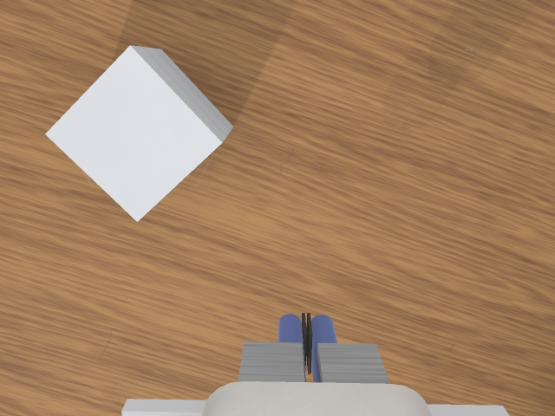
How far into the scene is the cube at pixel (140,129), counting from the camera?
[a] 167 mm
[b] 81 mm
[a] 167 mm
What's the distance from my viewpoint to point (148,259)?
[a] 230 mm
[b] 128 mm
[a] 230 mm
Looking at this photo, what's the depth of point (490,393)?
[a] 73 mm
[b] 136 mm
[c] 252 mm
[d] 469 mm
[c] 252 mm
From this vantage point, how far off is point (492,311)?
[a] 238 mm
[b] 383 mm
[a] 238 mm
I'd like to know the distance between the cube at pixel (140,129) and point (26,216).
[a] 21 mm
[b] 96 mm
[c] 202 mm
[d] 45 mm
[b] 96 mm
